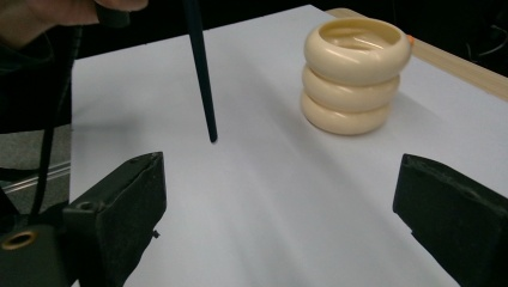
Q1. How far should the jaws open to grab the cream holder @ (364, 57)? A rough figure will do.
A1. 0.09 metres.

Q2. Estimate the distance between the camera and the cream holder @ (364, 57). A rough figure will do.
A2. 0.23 metres.

